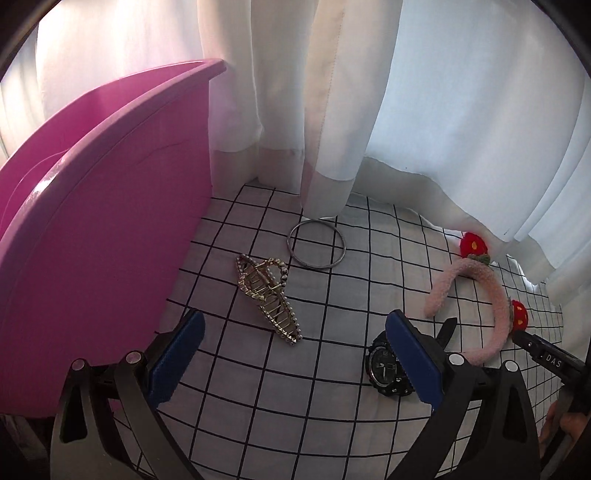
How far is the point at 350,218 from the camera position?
1.021ft

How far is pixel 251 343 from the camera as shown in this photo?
204mm

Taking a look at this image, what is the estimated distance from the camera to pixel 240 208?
0.302 m

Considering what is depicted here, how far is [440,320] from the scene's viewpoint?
235mm

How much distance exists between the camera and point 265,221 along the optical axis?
292 millimetres

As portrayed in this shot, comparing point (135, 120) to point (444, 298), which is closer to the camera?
point (135, 120)

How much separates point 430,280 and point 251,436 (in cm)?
28.1

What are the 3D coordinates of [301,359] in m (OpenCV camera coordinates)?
(0.006, 0.107, 0.201)

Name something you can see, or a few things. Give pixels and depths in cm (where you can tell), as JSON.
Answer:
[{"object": "black wristwatch", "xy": [384, 365], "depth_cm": 17.6}, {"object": "thin metal bangle", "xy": [317, 245]}, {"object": "fluffy pink headband", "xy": [499, 308]}, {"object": "large pink plastic tub", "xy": [92, 206]}]

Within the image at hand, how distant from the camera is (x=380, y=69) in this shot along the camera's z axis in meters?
0.138

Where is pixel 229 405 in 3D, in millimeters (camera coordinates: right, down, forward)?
(-61, 145, 166)

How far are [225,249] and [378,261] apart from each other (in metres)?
0.190

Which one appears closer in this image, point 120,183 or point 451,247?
point 120,183

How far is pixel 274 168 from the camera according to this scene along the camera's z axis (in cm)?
30.2

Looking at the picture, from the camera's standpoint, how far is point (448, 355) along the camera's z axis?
0.212 feet

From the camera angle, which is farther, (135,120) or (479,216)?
(479,216)

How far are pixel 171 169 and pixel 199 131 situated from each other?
0.060 m

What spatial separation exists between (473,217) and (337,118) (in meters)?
0.231
